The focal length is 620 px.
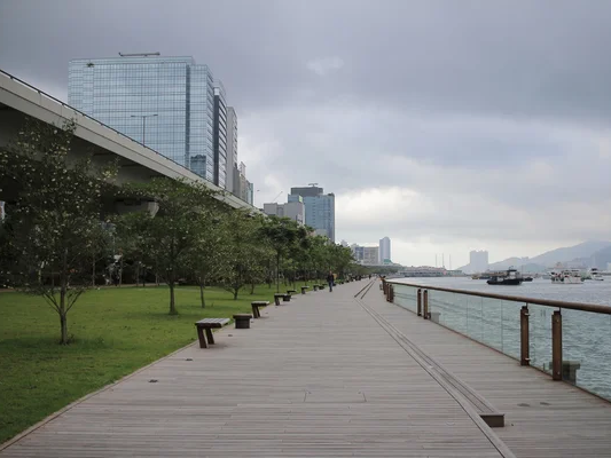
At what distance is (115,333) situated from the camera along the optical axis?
1527 cm

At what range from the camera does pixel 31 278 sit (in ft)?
42.6

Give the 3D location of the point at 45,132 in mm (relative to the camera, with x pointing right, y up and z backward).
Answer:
(-5526, 2057, -13148)

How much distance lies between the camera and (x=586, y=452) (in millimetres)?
5137

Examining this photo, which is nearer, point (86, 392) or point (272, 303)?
point (86, 392)

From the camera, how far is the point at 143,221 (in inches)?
872

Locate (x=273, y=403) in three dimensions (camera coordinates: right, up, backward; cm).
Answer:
(-35, -193, -683)

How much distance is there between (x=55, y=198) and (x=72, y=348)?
3.18 meters

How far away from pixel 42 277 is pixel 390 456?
34.8ft

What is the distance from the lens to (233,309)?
24.9 meters

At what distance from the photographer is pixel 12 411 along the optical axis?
6785 millimetres

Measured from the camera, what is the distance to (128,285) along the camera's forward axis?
55.4m

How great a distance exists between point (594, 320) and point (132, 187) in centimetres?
1898

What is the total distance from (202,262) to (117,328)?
260 inches

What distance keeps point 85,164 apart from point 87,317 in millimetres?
7965

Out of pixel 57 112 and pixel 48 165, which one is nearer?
pixel 48 165

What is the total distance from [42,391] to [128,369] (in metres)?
1.79

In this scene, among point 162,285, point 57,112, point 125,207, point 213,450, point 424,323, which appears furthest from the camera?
point 162,285

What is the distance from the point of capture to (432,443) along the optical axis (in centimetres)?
519

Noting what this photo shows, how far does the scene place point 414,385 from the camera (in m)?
7.90

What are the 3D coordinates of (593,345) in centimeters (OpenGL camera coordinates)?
(353, -143, -755)

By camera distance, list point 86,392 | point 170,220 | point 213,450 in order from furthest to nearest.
point 170,220
point 86,392
point 213,450

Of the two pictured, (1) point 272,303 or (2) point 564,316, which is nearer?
(2) point 564,316
